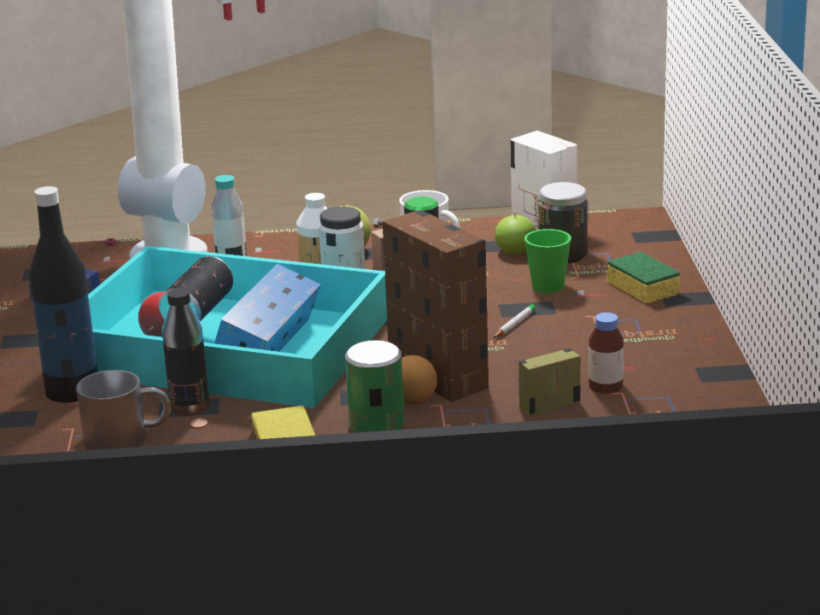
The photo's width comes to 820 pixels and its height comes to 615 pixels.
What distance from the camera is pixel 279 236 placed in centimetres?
299.0

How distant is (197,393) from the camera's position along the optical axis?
241.3 cm

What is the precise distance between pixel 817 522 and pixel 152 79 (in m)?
1.248

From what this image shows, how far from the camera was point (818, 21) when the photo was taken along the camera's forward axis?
5395 mm

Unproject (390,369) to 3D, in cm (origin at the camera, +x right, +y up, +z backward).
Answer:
(-2.5, -8.0, -230.9)

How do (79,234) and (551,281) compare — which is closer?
(551,281)

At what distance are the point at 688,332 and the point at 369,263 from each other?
55.6cm

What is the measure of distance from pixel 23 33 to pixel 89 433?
356.5 cm

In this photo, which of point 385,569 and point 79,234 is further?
point 79,234

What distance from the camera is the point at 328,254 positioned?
2721 mm

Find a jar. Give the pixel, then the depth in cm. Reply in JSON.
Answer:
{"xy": [342, 237], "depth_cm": 270.3}

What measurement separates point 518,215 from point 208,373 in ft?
2.151

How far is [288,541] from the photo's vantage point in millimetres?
2002

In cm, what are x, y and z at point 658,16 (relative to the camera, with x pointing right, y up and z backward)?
(81.2, 95.2, -582.1)

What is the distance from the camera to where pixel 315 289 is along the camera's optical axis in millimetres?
2631

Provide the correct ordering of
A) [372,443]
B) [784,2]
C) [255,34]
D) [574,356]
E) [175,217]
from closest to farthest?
1. [372,443]
2. [574,356]
3. [175,217]
4. [784,2]
5. [255,34]

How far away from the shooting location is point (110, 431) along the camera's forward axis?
2.318 m

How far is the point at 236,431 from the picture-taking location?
2.377m

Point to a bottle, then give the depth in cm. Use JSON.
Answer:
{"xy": [228, 219], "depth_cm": 282.1}
